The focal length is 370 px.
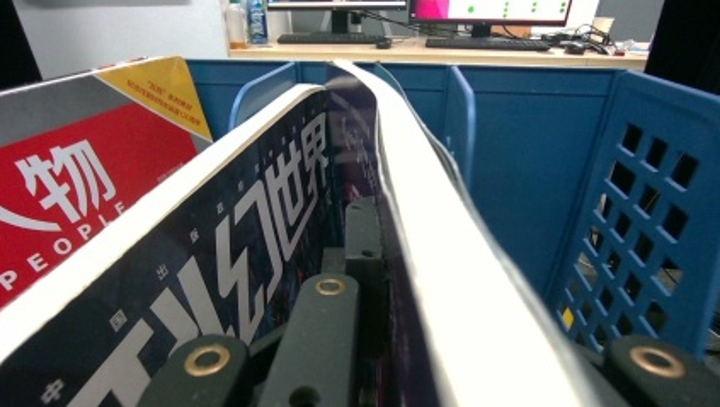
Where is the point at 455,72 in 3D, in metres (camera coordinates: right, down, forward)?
(0.043, -0.059, 0.166)

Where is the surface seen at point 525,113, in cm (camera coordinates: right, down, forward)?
(8.7, -4.7, 19.4)

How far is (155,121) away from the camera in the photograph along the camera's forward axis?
18.6 centimetres

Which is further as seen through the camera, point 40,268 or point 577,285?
point 577,285

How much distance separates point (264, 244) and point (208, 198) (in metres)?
0.05

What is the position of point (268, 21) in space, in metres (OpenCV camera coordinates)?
(-0.369, -0.731, 1.474)

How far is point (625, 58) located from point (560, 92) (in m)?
1.28

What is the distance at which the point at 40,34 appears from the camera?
1.31 m

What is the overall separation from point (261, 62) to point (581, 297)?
8.59 inches

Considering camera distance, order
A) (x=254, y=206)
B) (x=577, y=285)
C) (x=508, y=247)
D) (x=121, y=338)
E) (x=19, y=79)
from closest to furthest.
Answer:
(x=121, y=338)
(x=254, y=206)
(x=577, y=285)
(x=508, y=247)
(x=19, y=79)

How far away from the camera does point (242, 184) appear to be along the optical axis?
0.10 m

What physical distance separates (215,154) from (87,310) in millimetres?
52

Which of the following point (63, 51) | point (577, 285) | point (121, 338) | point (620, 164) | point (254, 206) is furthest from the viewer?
point (63, 51)

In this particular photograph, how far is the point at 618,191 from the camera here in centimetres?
17.6

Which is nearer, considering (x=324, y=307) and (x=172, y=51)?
(x=324, y=307)

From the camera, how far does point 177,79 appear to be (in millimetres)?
196

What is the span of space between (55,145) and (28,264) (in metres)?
0.05

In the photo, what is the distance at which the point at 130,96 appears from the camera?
0.570 feet

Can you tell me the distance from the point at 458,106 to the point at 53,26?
1712 millimetres

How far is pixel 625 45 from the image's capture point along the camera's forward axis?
1.38m

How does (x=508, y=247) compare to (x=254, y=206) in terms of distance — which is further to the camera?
(x=508, y=247)

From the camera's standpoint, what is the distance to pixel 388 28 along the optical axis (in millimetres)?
1654

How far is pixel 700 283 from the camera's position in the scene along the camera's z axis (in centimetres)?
12.6
